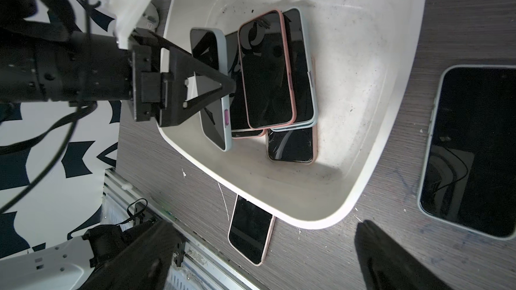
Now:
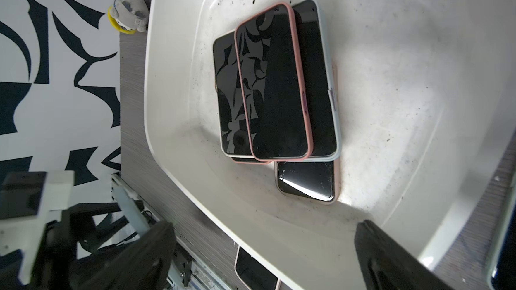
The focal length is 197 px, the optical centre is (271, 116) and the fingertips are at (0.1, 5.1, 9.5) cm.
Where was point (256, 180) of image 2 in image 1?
[250, 153]
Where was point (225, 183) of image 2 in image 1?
[225, 156]
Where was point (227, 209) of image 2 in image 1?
[228, 170]
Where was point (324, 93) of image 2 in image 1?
[305, 74]
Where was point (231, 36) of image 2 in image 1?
[234, 34]
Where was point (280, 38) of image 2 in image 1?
[272, 36]
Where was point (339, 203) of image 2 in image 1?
[316, 164]
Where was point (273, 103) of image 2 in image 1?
[266, 84]
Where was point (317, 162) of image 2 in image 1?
[299, 129]
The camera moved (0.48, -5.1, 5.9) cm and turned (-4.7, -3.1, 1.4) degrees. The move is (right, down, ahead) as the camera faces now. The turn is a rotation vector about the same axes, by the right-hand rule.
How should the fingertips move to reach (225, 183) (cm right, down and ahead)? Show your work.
In image 1: (225, 156)
Lens distortion: small
Without the rotation = (225, 156) rotated by (4.7, 3.1, -1.4) degrees = (237, 140)
Parallax in y = 140 - 183 = -43 px
Pixels from centre = 140 - 116 = 24 px
Depth = (focal length * move down - pixels from centre * move ahead) / parallax = (197 * (-5.1) - 24 * 5.9) / (-43) = (-1004.7 - 141.6) / (-43) = -1146.3 / (-43) = 26.7 cm
Right of the camera: about -6.1 cm
Down from the camera: about 8.5 cm
Offset = (right, down, depth) - fingertips = (-6.1, 8.5, 26.7) - (0.1, 5.1, 9.5) = (-6.2, 3.4, 17.2) cm
Would the fingertips close on that exact spot? no
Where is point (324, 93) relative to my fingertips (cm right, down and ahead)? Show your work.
In image 1: (305, 74)
Lens distortion: small, but non-square pixels can throw off triangulation
Depth: about 18.3 cm
Right of the camera: about 5.0 cm
Down from the camera: about -2.0 cm
Offset = (right, down, depth) - fingertips = (5.0, -2.0, 18.3) - (0.1, 5.1, 9.5) = (4.9, -7.1, 8.8) cm
Would the fingertips close on that exact spot? no
